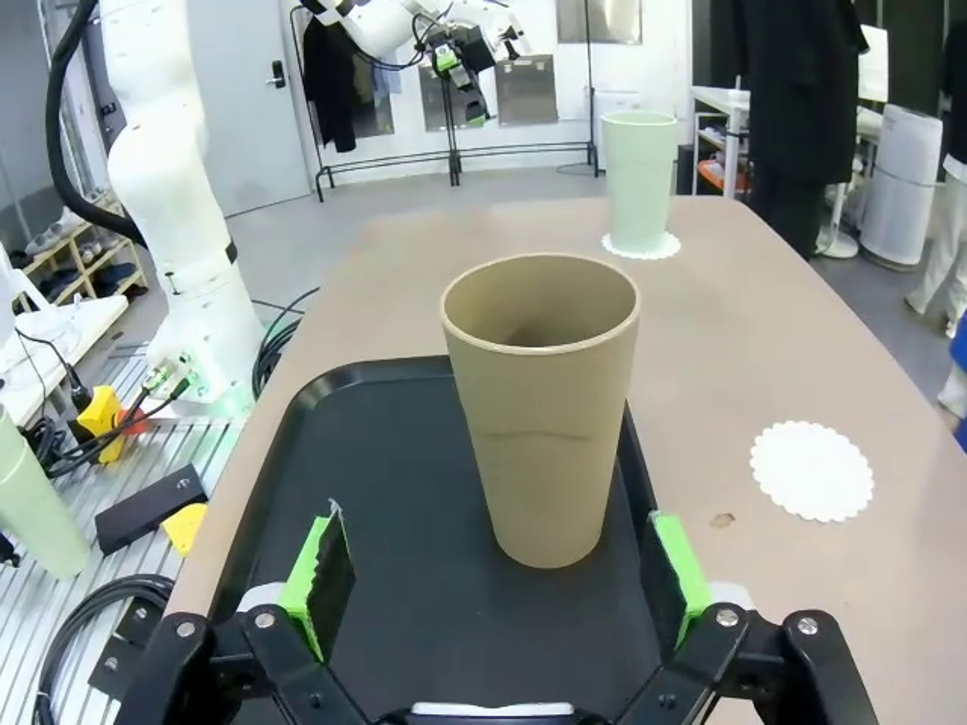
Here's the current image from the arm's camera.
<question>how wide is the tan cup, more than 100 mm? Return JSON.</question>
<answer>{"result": false}</answer>
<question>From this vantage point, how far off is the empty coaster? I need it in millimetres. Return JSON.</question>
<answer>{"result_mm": 334}</answer>
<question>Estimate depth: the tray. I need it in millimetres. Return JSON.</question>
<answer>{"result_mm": 349}</answer>
